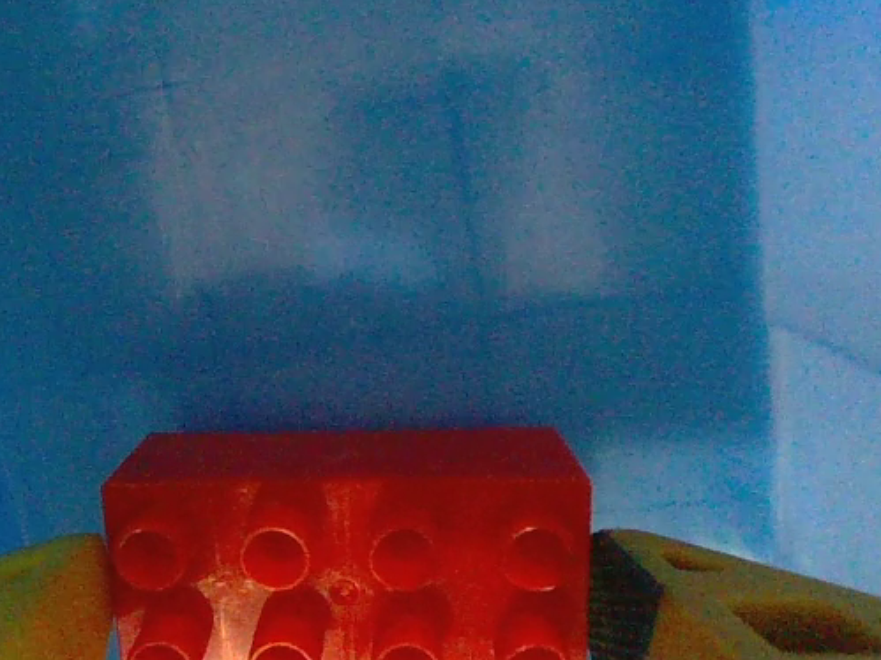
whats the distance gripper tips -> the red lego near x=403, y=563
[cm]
Close to 1.5 centimetres.
